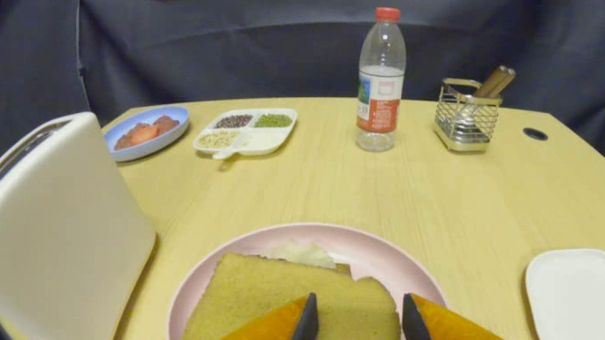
camera range to point (250,253)	24.0 centimetres
sensor-to-point (510,267) distance	20.6 centimetres
more distant: point (264,318) or point (186,194)	point (186,194)
farther of point (422,110) and point (541,221)	point (422,110)
